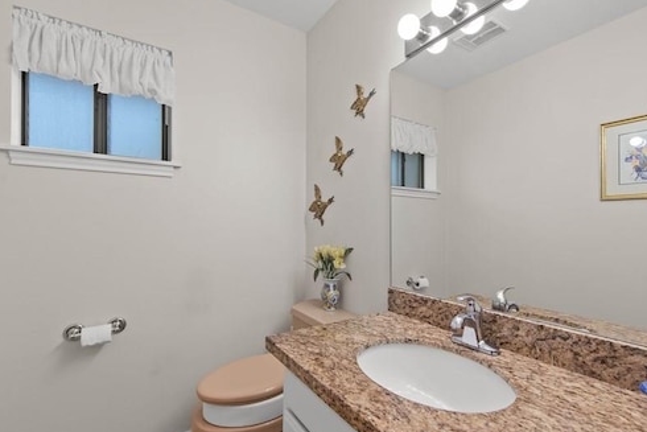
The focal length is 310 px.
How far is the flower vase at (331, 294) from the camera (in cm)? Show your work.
Edges: (330, 278), (330, 310)
Actual span: about 17.9 cm
Apparent span = 310 - 278 = 32 px
Depth = focal length * actual span / apparent span = 310 * 17.9 / 32 = 173.4 cm
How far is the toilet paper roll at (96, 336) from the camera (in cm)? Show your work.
Edges: (79, 340), (112, 334)
Actual span: about 15.0 cm
Apparent span = sqrt((112 - 79)^2 + (340 - 334)^2) = 34 px
Depth = focal length * actual span / apparent span = 310 * 15.0 / 34 = 136.8 cm
